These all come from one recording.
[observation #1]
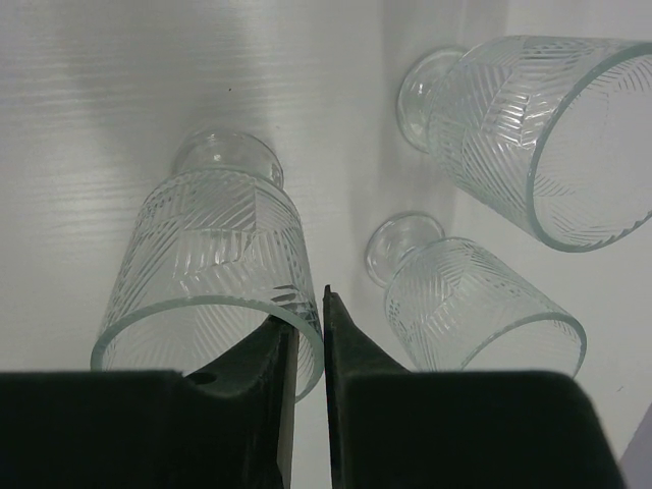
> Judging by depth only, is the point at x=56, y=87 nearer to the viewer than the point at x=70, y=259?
Yes
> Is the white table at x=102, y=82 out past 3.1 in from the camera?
Yes
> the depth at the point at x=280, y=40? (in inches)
Roughly 7.4 in
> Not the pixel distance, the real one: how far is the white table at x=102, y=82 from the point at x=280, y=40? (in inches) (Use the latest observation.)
Roughly 3.3 in
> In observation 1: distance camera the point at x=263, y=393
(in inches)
Roughly 2.7 in
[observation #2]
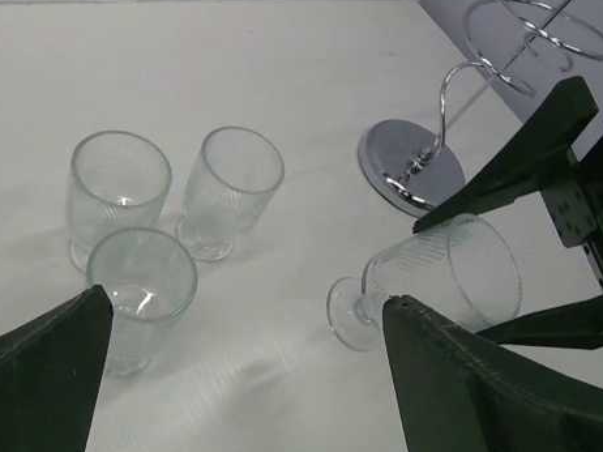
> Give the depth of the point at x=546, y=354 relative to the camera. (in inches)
Roughly 22.9 in
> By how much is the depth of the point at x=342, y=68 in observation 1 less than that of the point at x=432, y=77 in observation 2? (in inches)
24.6 in
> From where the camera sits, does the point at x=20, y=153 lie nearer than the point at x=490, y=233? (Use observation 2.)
No
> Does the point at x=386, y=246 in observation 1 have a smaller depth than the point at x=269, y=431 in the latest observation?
Yes
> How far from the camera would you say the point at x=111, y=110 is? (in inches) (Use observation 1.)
Roughly 7.2 in
